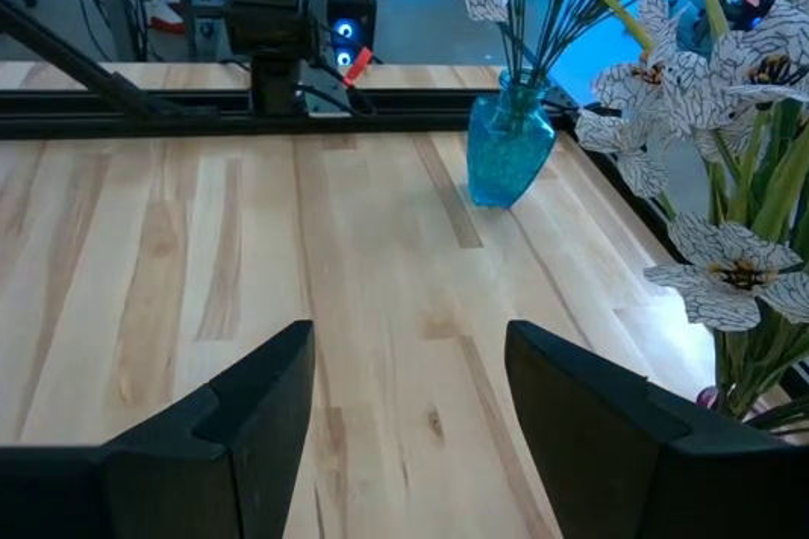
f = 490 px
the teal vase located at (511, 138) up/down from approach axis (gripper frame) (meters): 0.003 up
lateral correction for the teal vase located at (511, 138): right
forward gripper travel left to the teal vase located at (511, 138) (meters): 0.361
